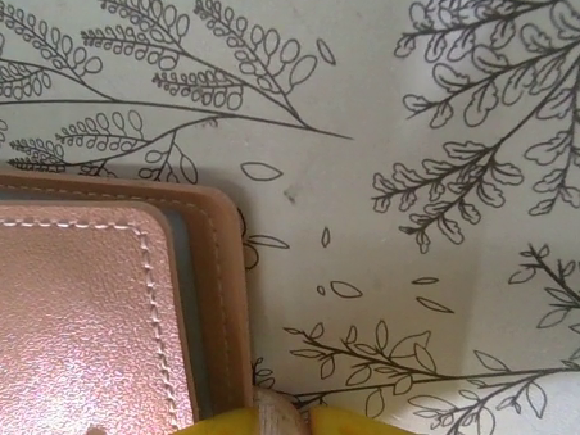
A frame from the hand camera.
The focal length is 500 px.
Input: I want to know how far the card holder at (32, 331) is from the camera.
Output: About 8.1 centimetres
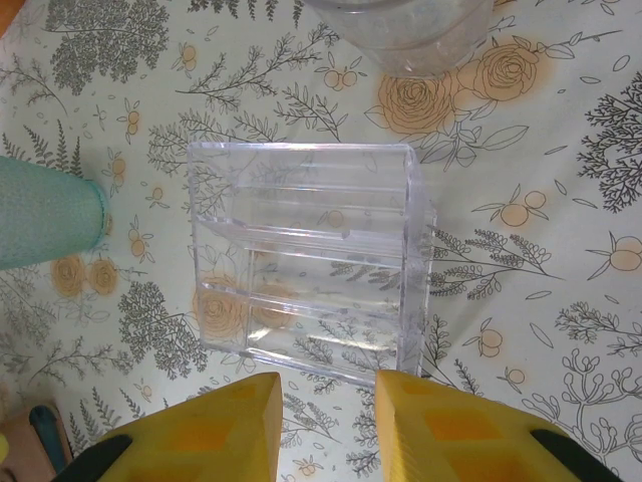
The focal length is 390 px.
Input: I want to know how far point (280, 283) is from the camera.
Output: About 23.3 centimetres
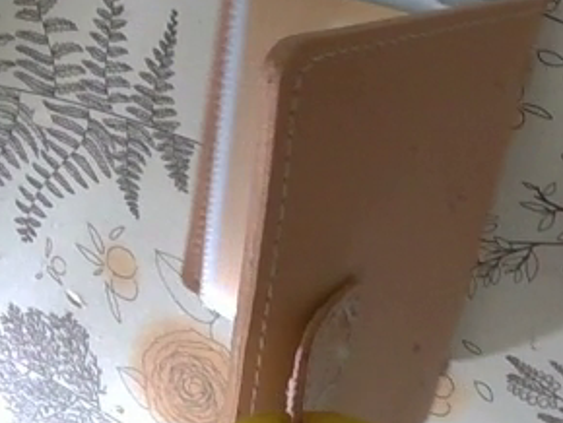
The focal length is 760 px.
Input: I want to know how far the card holder at (410, 183) is from the camera.
Output: About 12.8 centimetres
